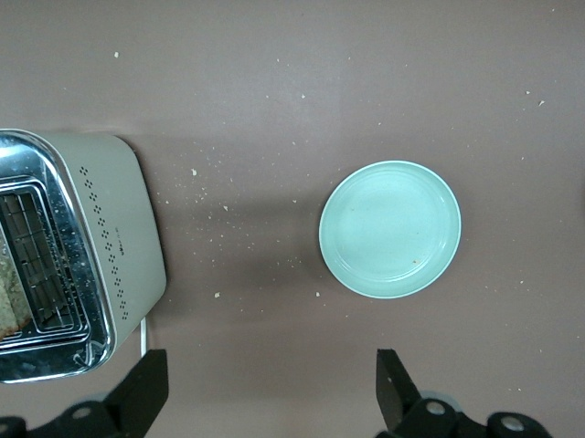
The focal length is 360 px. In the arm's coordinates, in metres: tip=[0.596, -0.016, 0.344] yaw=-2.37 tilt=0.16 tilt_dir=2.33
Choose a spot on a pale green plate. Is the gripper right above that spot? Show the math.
Pale green plate: pixel (390, 229)
Going straight down, the gripper lands at: (288, 205)
Error right in the image ≈ 0.147 m
Error up in the image ≈ -0.037 m
Image right, in the arm's axes = (cos(yaw), sin(yaw)) = (cos(-2.37), sin(-2.37)) = (-0.717, -0.697)
Image up, in the arm's axes = (-sin(yaw), cos(yaw)) = (0.697, -0.717)
Move = error right × image right + error up × image up = 0.147 × (-0.717, -0.697) + (-0.037) × (0.697, -0.717) = (-0.131, -0.076) m
Goal = tip + move = (0.596, -0.016) + (-0.131, -0.076) = (0.465, -0.092) m
Distance to move = √((-0.131)² + (-0.076)²) = 0.151 m
Lined up (within 0.02 m)? 0.151 ≥ 0.02, so no
